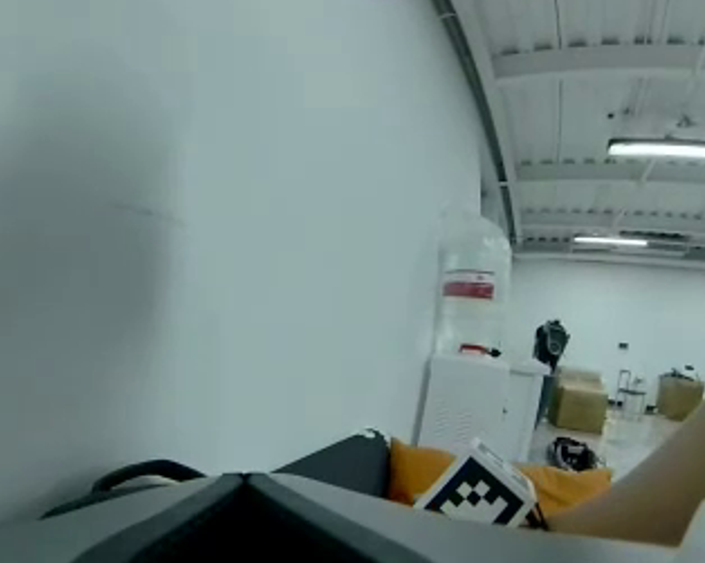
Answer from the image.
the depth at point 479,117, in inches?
106.5 inches
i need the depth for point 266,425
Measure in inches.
19.7 inches
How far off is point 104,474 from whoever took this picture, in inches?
10.3 inches
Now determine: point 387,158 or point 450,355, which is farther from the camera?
point 450,355
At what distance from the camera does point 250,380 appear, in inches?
18.4 inches
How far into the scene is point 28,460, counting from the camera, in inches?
7.5 inches
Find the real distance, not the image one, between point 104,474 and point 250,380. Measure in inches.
9.5 inches
